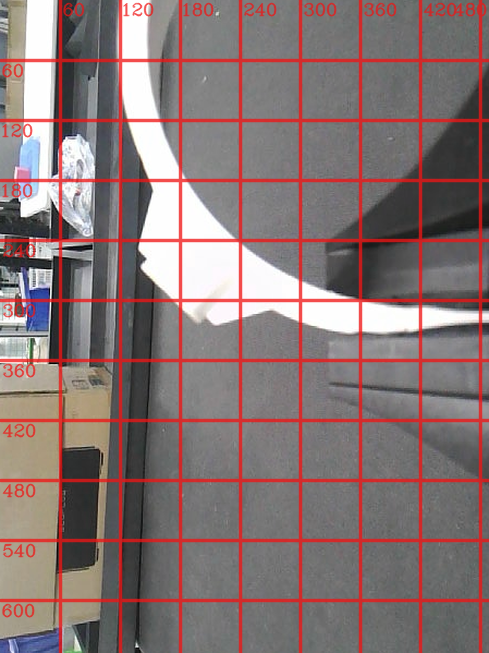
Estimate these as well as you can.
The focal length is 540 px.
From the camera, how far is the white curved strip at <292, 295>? It's 10.0 centimeters away.
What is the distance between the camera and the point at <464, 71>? 47.2 centimeters, roughly.
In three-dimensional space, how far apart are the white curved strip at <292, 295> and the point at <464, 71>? Approximately 46.4 centimeters.
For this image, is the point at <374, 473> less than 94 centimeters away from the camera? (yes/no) Yes.
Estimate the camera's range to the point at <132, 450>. I'd say 106.6 centimeters.
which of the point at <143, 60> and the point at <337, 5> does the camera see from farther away Probably the point at <337, 5>.
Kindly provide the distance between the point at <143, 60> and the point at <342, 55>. The distance is about 56.8 centimeters.
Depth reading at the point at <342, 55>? It's about 60.3 centimeters away.
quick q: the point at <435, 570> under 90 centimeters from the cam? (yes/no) Yes.
